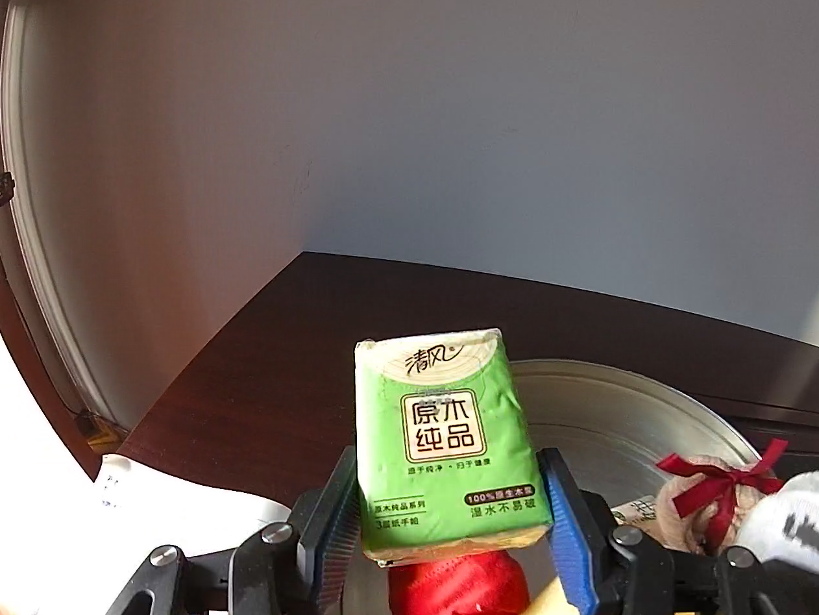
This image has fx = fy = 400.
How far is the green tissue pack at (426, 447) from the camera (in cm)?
10.9
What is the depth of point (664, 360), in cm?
39.4
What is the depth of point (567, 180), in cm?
42.8
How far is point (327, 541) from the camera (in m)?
0.075
